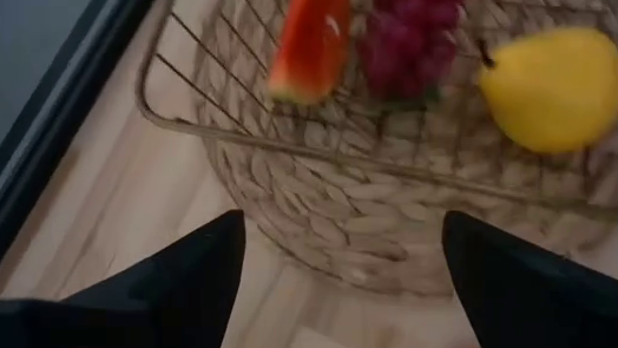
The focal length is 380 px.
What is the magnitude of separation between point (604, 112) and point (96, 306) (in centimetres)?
25.3

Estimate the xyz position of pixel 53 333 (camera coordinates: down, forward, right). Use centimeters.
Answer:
(1.6, 3.8, -2.5)

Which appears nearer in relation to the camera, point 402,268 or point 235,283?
point 235,283

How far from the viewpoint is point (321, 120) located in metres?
0.300

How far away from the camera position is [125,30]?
13.83 inches

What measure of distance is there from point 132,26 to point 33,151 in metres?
0.140

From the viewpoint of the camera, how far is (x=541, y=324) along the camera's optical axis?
6.8cm

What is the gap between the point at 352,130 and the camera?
0.293m

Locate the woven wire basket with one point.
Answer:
(326,203)

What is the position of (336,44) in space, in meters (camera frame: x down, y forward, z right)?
(-0.097, 0.281, 0.021)

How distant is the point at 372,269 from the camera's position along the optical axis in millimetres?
267

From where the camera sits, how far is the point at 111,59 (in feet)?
1.145

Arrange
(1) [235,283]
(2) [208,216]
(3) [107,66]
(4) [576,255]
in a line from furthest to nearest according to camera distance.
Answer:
1. (3) [107,66]
2. (2) [208,216]
3. (4) [576,255]
4. (1) [235,283]

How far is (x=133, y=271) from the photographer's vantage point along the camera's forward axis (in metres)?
0.069

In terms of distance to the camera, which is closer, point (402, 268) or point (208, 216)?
point (402, 268)

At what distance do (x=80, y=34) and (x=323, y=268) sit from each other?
0.304 meters

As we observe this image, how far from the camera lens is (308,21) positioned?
0.247m

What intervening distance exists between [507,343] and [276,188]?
0.225m
